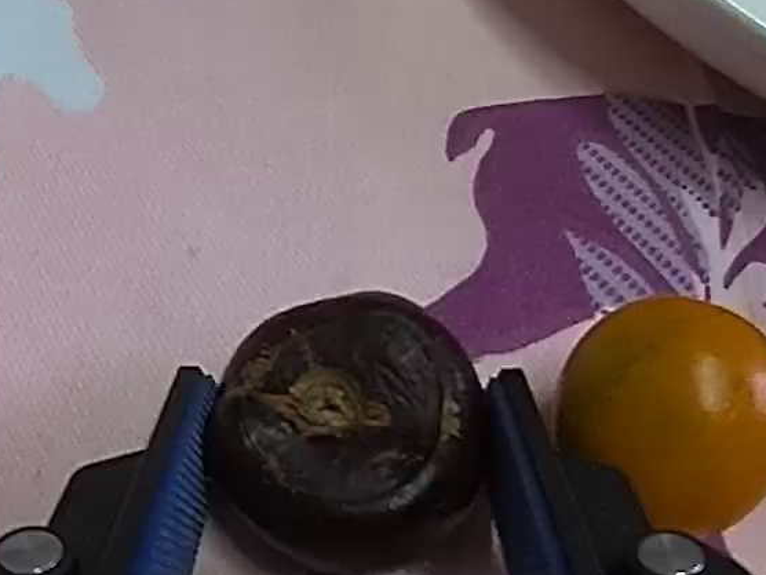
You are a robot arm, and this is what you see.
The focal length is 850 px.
Is the dark wrinkled round fruit located at column 347, row 432 nearer to the camera than the pink deer-print cloth located at column 26, row 164, or the other way round?
a. the dark wrinkled round fruit b. the pink deer-print cloth
a
How wide must the gripper open to fit around the dark wrinkled round fruit located at column 347, row 432?
a. 0.039 m b. 0.019 m
a
